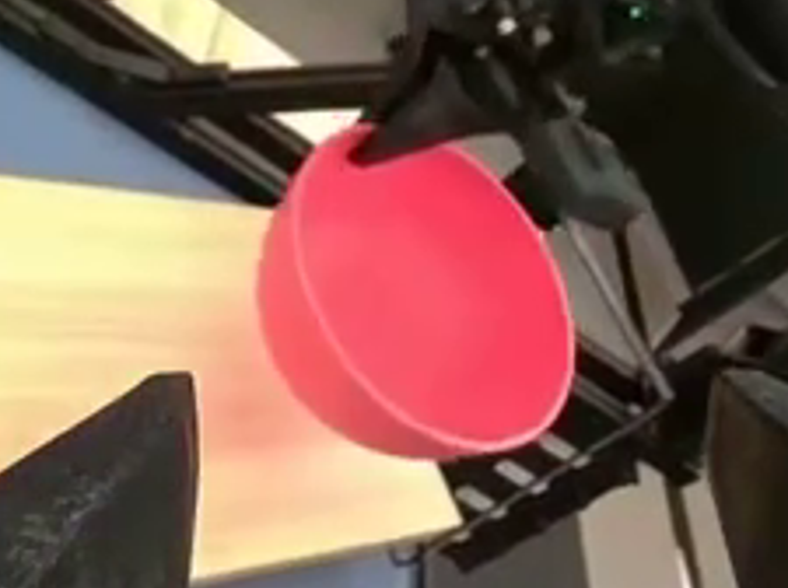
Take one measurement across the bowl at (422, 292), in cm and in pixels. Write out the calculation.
Physical size: about 15.1 cm
Edge pixels: (256, 256), (574, 342)
Size in pixels = sqrt((574 - 256)^2 + (342 - 256)^2) = 329 px
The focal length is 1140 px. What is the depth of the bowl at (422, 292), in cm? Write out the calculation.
Distance = focal length * physical size / size in pixels = 1140 * 15.1 / 329 = 52.3 cm
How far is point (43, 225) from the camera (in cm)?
51.6
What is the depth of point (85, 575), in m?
0.073
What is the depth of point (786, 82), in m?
0.426
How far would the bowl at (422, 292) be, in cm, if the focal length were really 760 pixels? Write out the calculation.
Distance = focal length * physical size / size in pixels = 760 * 15.1 / 329 = 34.9 cm
